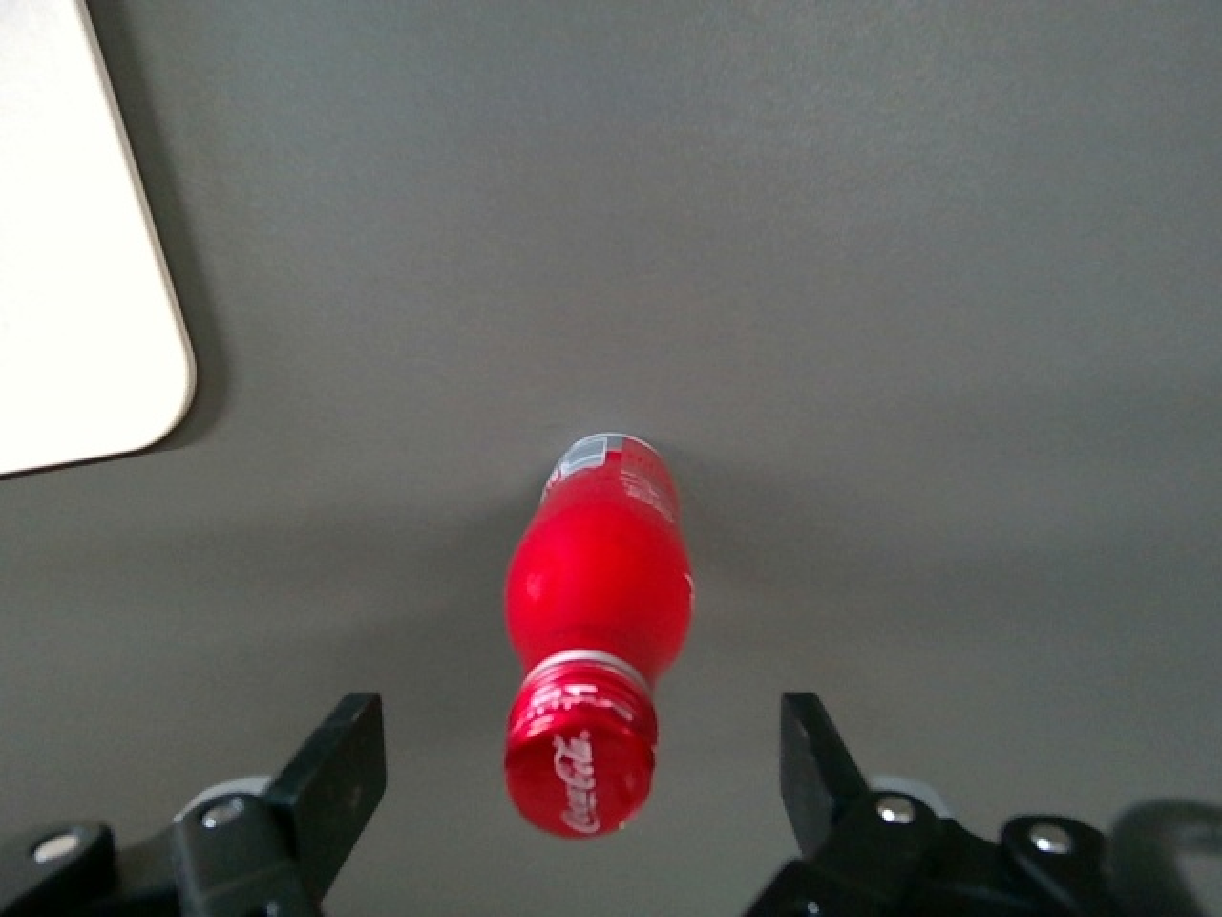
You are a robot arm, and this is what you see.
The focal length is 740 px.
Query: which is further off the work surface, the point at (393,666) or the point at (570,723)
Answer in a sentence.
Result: It's the point at (570,723).
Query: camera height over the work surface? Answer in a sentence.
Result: The camera is at 11.6 inches.
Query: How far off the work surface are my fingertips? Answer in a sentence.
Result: I'd estimate 6.0 inches.
